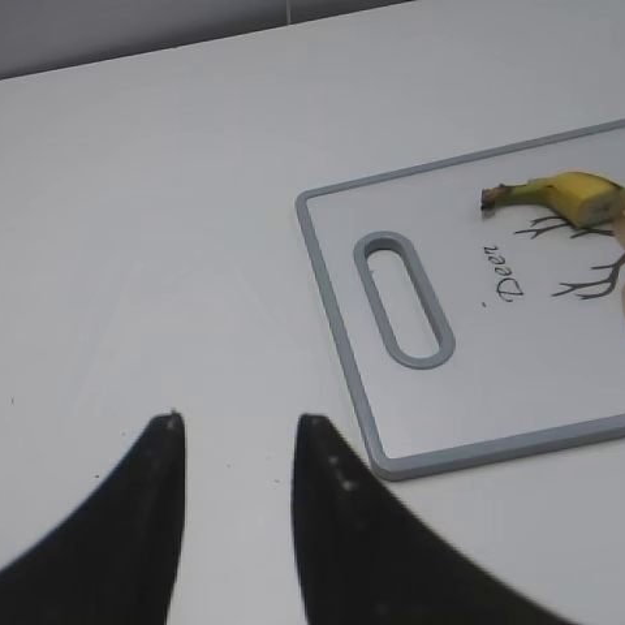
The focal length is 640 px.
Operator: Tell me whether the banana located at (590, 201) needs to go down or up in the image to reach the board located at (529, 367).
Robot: down
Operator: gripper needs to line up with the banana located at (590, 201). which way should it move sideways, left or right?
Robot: right
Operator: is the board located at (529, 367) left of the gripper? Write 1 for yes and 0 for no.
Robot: 0
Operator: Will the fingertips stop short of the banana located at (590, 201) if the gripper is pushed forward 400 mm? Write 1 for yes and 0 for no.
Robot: 0
